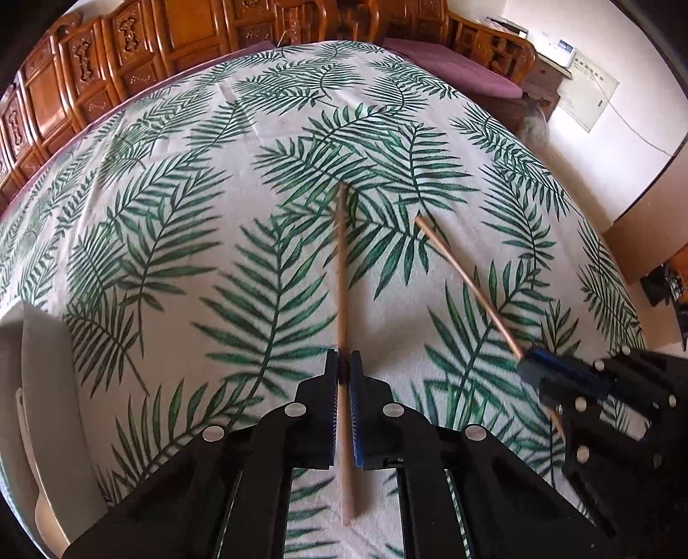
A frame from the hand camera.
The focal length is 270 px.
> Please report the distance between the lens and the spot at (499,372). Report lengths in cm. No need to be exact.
13 cm
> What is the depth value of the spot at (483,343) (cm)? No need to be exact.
14 cm
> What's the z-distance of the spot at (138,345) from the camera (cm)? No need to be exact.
12 cm
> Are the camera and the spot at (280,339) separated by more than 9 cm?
yes
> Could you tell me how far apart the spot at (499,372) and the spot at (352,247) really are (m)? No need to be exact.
0.12 m
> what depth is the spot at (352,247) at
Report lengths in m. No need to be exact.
0.16 m
